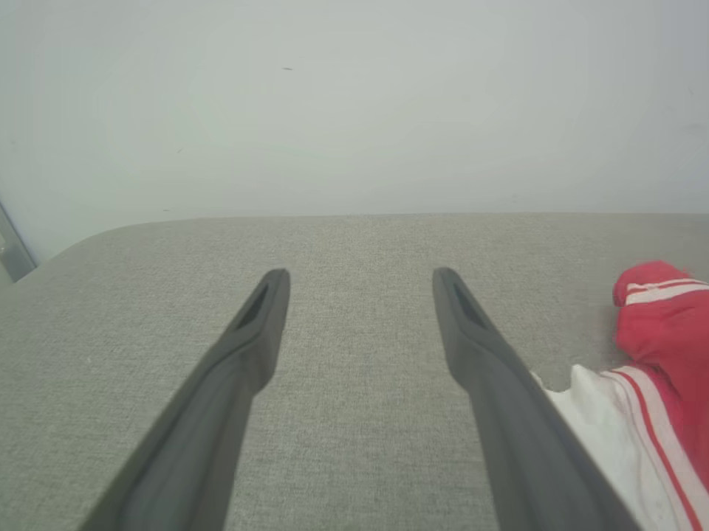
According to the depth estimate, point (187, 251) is 0.401m from the camera.
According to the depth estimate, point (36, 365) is 0.270m from the camera.
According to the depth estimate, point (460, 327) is 0.082m from the camera.
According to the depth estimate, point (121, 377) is 0.252m from the camera.
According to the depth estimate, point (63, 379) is 0.255m from the camera.
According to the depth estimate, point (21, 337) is 0.303m from the camera.
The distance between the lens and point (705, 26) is 0.454m.
